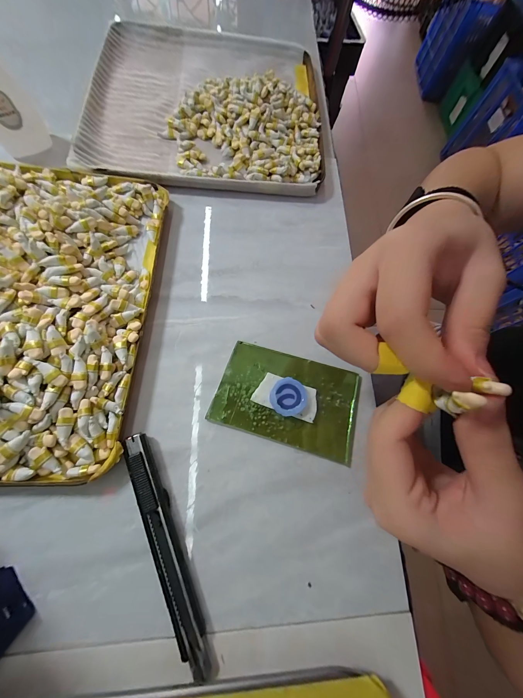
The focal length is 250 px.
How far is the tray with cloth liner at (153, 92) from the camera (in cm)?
28.0
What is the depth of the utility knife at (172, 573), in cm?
15.2
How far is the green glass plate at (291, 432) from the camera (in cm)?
18.9
